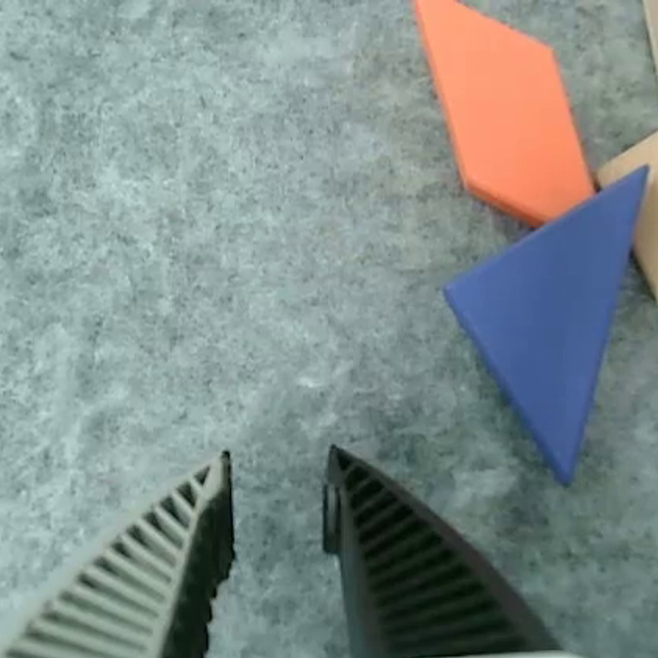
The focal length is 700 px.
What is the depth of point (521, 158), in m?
0.155
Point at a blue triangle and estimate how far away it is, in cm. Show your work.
Location: (536, 305)
Opposite edges: (448, 286), (609, 326)
Span in the image = √((609 - 448)² + (326 - 286)²) = 166 px
Real span ≈ 3.3 cm
Depth = focal length × real span / span in the image = 700 × 3.3 / 166 = 13.9 cm
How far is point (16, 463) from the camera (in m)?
0.154
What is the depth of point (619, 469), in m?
0.148
